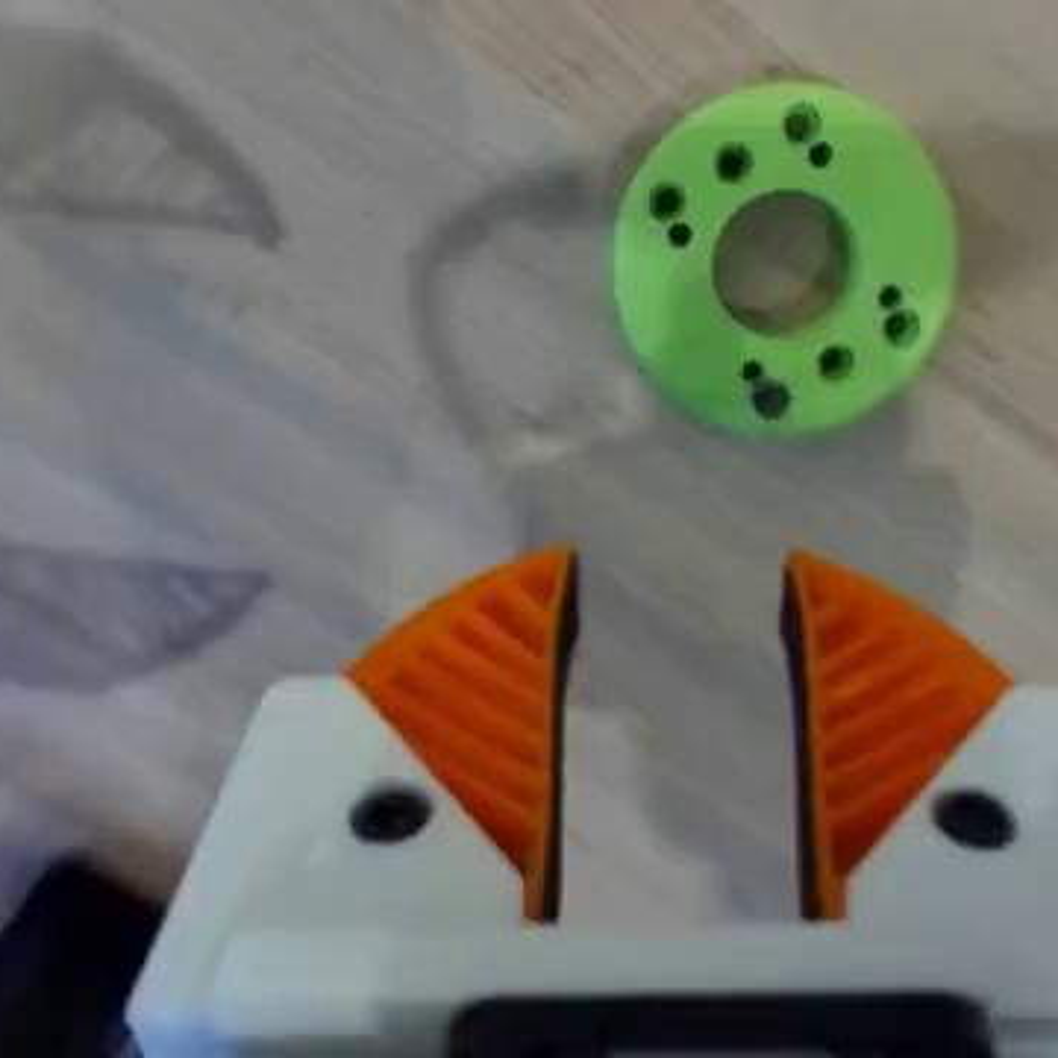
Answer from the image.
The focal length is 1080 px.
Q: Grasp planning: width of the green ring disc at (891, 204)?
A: 0.087 metres.
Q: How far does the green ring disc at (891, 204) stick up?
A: 0.019 metres.
